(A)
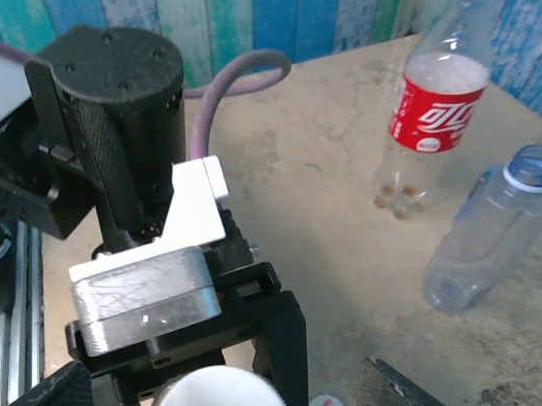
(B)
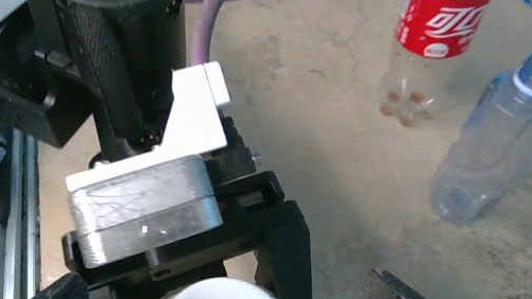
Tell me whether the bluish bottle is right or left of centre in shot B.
right
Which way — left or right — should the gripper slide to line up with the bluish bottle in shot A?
right
